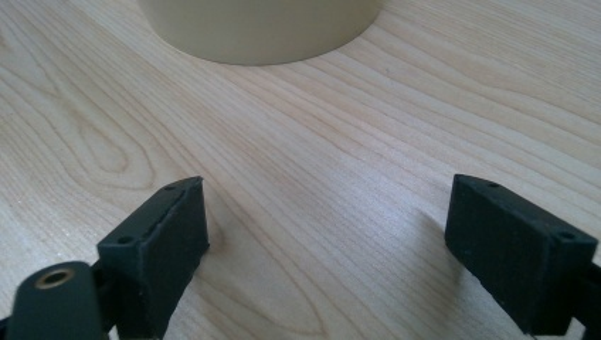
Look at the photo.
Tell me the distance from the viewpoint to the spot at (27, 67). 14.2 centimeters
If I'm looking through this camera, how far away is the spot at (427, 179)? 11.4 centimeters
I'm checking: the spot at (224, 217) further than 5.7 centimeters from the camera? Yes
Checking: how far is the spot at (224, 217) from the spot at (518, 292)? 8.4 centimeters
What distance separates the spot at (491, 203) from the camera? 7.0 centimeters
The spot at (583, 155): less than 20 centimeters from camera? Yes
